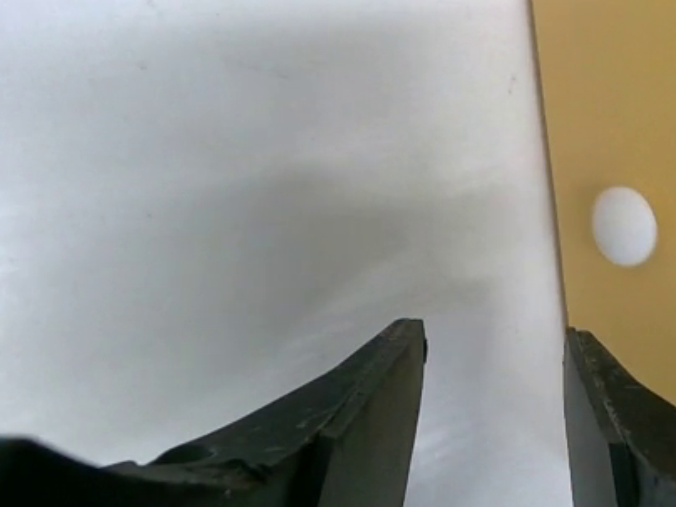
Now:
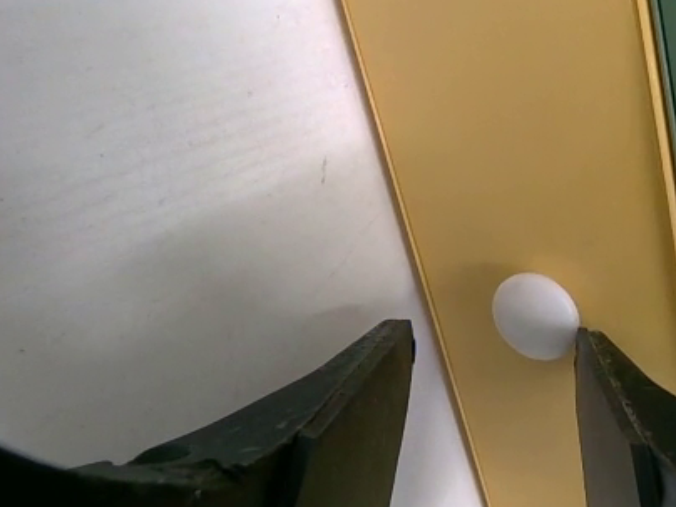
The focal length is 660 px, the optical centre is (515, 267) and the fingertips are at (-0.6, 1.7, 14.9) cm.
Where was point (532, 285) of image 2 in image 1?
[623, 198]
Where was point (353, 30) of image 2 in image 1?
out of view
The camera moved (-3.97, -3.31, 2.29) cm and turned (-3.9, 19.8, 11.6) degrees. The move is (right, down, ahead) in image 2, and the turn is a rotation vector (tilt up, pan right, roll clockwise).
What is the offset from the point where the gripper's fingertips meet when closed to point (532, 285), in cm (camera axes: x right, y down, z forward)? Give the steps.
Same point in image 1: (623, 198)
Lens distortion: small
Without the rotation = (623, 198) rotated by (3.9, -19.8, -11.6) degrees = (373, 154)
Parallax in x = 373 - 532 = -159 px
Pixels from centre = 373 - 515 = -142 px
Depth = (focal length * move right - pixels from centre * move ahead) / parallax = (660 * (-3.97) - (-142) * 2.29) / (-159) = (-2620.2 - (-325.18)) / (-159) = -2295.02 / (-159) = 14.4 cm
Right of the camera = (x - centre x) * depth / focal length = (532 - 515) * 14.4 / 660 = 0.4 cm
Down from the camera = (y - centre y) * depth / focal length = (285 - 267) * 14.4 / 660 = 0.4 cm
From the fingertips = (right, down, depth) - fingertips = (0.4, 0.4, 14.4) - (-0.6, 1.7, 14.9) = (1.0, -1.3, -0.5) cm
Is that point where the fingertips would close? maybe
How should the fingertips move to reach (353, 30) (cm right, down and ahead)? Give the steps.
Same point in image 1: out of view, so can't triangulate
Estimated depth: about 14.9 cm
Right of the camera = (x - centre x) * depth / focal length = (353 - 515) * 14.9 / 660 = -3.7 cm
Down from the camera = (y - centre y) * depth / focal length = (30 - 267) * 14.9 / 660 = -5.4 cm
From the fingertips = (right, down, depth) - fingertips = (-3.7, -5.4, 14.9) - (-0.6, 1.7, 14.9) = (-3.1, -7.1, 0.0) cm
Is that point where the fingertips would close? no
